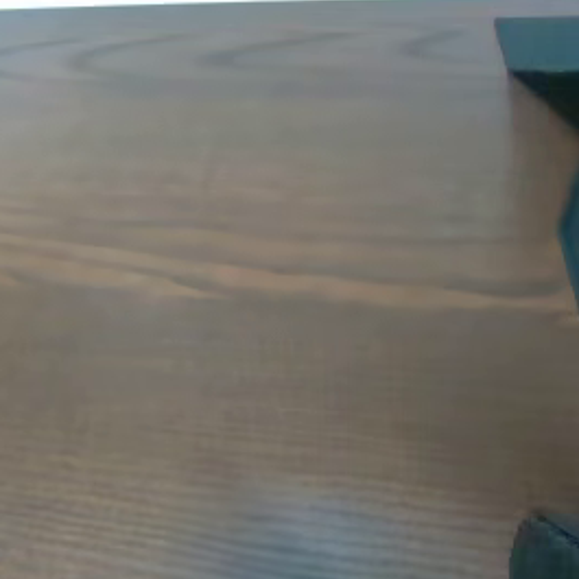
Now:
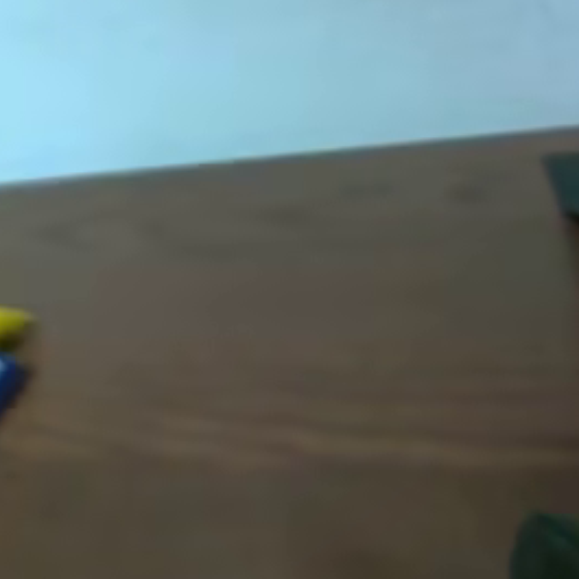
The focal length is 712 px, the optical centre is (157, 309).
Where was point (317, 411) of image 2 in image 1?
[240, 249]
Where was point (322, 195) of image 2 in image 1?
[265, 42]
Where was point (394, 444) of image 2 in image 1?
[315, 283]
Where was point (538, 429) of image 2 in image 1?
[460, 275]
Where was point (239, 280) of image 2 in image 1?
[170, 120]
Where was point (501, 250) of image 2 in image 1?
[443, 106]
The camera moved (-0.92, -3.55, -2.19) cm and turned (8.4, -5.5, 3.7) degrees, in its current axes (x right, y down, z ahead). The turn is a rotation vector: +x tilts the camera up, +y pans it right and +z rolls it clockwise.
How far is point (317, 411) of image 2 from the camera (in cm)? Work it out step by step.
Match in image 1: (240, 249)
Lens distortion: small
Corrected for the turn = (240, 249) rotated by (-8.4, 5.5, -3.7) degrees = (309, 346)
Disparity in y = 346 - 411 = -65 px
Pixels from centre = 346 - 309 = 37 px
Depth = (focal length * move down - pixels from centre * move ahead) / disparity = (712 * (-3.55) - 37 * (-2.19)) / (-65) = (-2527.6 - (-81.03)) / (-65) = -2446.57 / (-65) = 37.6 cm
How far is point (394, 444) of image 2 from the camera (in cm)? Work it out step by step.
Match in image 1: (315, 283)
Lens distortion: small
Corrected for the turn = (315, 283) rotated by (-8.4, 5.5, -3.7) degrees = (391, 376)
Disparity in y = 376 - 444 = -68 px
Pixels from centre = 376 - 309 = 67 px
Depth = (focal length * move down - pixels from centre * move ahead) / disparity = (712 * (-3.55) - 67 * (-2.19)) / (-68) = (-2527.6 - (-146.73)) / (-68) = -2380.87 / (-68) = 35.0 cm
